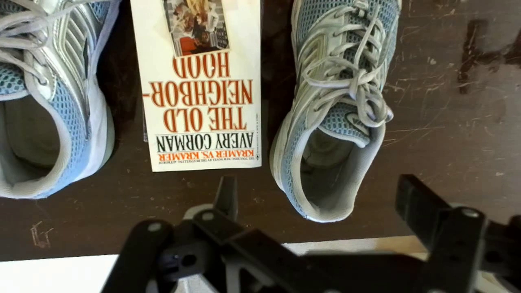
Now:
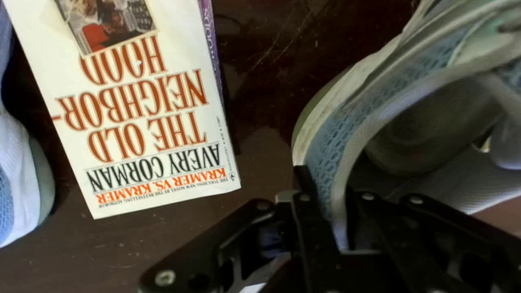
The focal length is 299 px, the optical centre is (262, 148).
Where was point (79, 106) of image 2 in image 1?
[164, 90]
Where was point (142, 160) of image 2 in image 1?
[198, 135]
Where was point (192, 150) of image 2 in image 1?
[234, 134]
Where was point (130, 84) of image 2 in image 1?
[203, 81]
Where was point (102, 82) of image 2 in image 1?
[184, 76]
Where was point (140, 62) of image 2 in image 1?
[213, 67]
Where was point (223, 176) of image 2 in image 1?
[251, 156]
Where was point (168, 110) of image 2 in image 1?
[224, 103]
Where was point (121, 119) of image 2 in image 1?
[190, 104]
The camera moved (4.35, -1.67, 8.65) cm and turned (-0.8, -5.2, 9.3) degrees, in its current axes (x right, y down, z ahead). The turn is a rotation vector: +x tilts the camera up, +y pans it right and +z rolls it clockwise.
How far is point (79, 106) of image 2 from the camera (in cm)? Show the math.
In image 1: (164, 90)
Lens distortion: small
With the camera's turn undone = (164, 90) rotated by (0.8, 5.2, -9.3) degrees = (185, 101)
Parallax in x = 185 - 79 = 106 px
Pixels from centre = 185 - 262 = -77 px
Depth = (focal length * move right - pixels from centre * move ahead) / parallax = (299 * 4.35 - (-77) * 8.65) / 106 = (1300.65 - (-666.05)) / 106 = 1966.7 / 106 = 18.6 cm
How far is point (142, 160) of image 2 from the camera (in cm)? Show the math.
In image 1: (198, 135)
Lens distortion: small
With the camera's turn undone = (198, 135) rotated by (0.8, 5.2, -9.3) degrees = (224, 139)
Parallax in x = 224 - 142 = 82 px
Pixels from centre = 224 - 262 = -38 px
Depth = (focal length * move right - pixels from centre * move ahead) / parallax = (299 * 4.35 - (-38) * 8.65) / 82 = (1300.65 - (-328.7)) / 82 = 1629.35 / 82 = 19.9 cm
